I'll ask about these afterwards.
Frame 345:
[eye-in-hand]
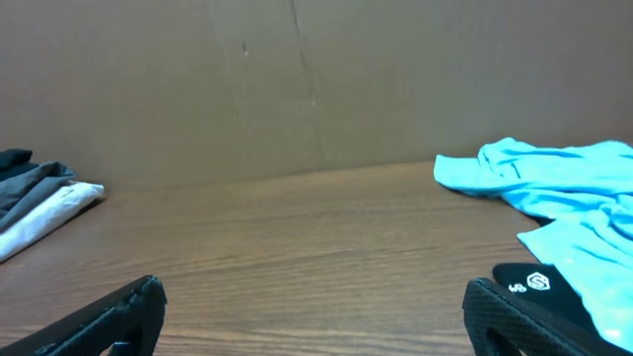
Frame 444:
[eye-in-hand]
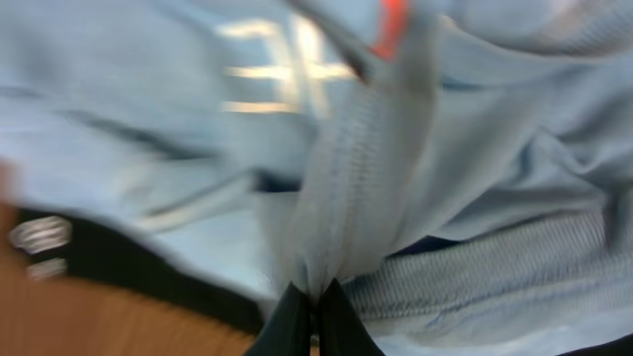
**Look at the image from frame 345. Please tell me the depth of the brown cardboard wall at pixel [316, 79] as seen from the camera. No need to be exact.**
Looks like 0.58 meters.

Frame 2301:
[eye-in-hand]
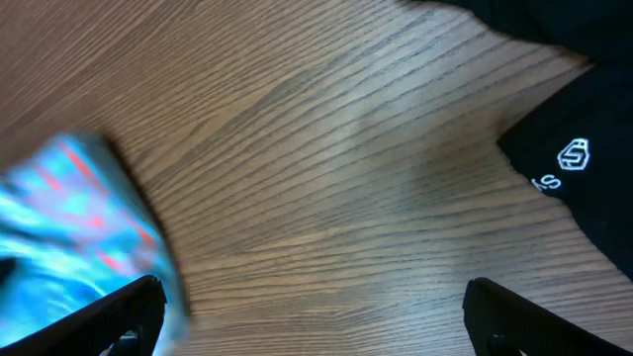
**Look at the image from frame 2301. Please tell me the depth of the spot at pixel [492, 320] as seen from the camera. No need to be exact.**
Roughly 0.08 meters.

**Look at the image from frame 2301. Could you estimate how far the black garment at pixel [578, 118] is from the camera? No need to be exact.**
Approximately 0.17 meters.

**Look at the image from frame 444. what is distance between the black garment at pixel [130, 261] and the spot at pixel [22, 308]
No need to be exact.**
About 0.10 meters.

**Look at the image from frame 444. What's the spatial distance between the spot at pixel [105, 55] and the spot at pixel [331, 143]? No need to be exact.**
It's about 0.10 meters.

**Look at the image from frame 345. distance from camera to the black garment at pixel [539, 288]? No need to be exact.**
It's 0.29 meters away.

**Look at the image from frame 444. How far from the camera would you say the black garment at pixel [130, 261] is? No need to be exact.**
0.18 meters or so.

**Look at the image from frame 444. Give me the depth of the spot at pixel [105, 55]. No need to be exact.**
Roughly 0.13 meters.

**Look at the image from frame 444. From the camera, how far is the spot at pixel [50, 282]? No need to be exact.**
It's roughly 0.19 meters from the lens.

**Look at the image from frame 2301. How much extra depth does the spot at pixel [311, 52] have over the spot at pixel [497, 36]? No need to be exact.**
Looks like 0.04 meters.

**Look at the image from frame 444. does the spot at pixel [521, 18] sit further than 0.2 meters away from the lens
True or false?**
false

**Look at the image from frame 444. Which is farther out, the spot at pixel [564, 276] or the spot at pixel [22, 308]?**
The spot at pixel [22, 308], I'd say.

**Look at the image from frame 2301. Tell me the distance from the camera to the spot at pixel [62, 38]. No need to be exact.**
0.30 meters or so.

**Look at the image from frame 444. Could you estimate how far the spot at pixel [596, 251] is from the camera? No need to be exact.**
Somewhere near 0.12 meters.

